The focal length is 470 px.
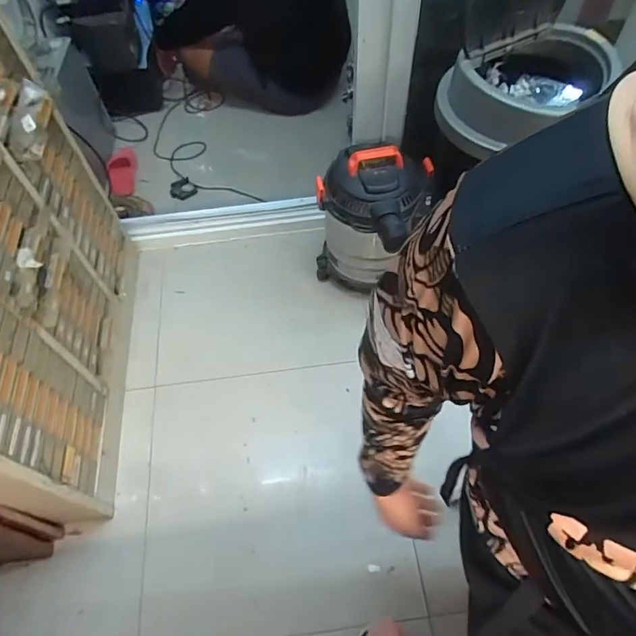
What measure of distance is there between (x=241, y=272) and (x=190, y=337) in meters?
0.266

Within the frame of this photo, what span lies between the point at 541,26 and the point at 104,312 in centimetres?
121.8

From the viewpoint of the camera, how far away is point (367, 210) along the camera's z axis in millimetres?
1121

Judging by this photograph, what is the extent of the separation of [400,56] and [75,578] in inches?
58.73

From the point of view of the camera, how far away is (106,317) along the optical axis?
3.883ft

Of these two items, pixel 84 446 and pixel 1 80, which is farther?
pixel 84 446

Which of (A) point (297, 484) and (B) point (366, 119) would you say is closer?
(A) point (297, 484)

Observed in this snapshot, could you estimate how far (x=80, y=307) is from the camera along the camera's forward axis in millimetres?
1078

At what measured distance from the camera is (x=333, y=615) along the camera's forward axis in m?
0.982

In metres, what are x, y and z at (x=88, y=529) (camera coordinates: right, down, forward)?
(-0.536, 0.493, 1.092)

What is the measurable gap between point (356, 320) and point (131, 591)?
0.848 meters

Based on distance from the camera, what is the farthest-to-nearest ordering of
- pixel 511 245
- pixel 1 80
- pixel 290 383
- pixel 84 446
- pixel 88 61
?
pixel 88 61 > pixel 290 383 > pixel 84 446 > pixel 1 80 > pixel 511 245

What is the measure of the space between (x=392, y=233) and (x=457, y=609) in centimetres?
80.3

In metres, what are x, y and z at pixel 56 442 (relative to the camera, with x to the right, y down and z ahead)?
(-0.506, 0.241, 0.908)

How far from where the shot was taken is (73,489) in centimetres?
92.4

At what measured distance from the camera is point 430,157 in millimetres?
1144

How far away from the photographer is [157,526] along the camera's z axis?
3.465ft

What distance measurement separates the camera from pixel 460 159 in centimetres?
112.3

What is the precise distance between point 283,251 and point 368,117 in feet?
1.539

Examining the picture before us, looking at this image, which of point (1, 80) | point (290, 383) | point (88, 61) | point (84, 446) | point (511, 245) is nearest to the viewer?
point (511, 245)

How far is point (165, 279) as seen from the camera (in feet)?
4.755

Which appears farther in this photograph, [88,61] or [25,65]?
[88,61]

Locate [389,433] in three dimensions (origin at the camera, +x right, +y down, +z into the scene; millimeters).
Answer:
(86, 138, 562)
